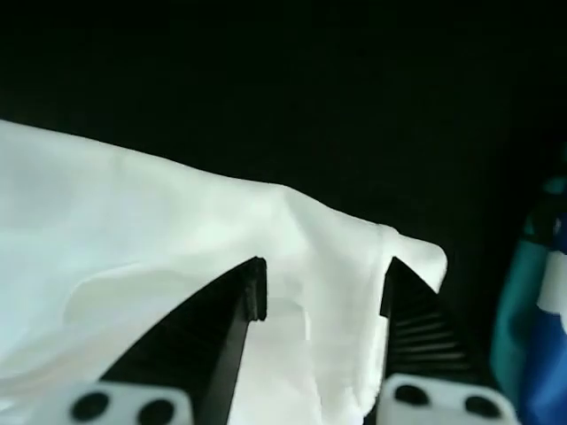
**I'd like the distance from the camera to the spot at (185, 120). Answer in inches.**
6.2 in

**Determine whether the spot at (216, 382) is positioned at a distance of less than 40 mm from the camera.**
nope

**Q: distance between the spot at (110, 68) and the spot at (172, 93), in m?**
0.025 m

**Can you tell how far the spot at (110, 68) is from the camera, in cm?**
15.4 cm

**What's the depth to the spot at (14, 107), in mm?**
156 mm

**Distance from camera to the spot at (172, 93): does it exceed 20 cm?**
nope

